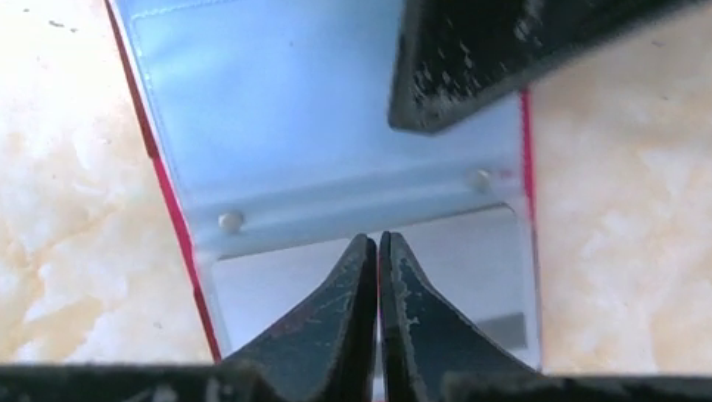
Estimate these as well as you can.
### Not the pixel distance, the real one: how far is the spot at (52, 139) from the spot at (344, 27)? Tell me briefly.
It comes to 3.3 inches.

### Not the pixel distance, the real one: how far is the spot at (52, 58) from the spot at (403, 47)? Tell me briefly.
It comes to 3.7 inches.

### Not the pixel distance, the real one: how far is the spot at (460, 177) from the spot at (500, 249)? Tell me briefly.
It comes to 1.0 inches.

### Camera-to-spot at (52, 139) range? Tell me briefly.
The spot at (52, 139) sits about 6.8 inches away.

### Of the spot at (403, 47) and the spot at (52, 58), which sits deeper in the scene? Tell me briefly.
The spot at (52, 58), by depth.

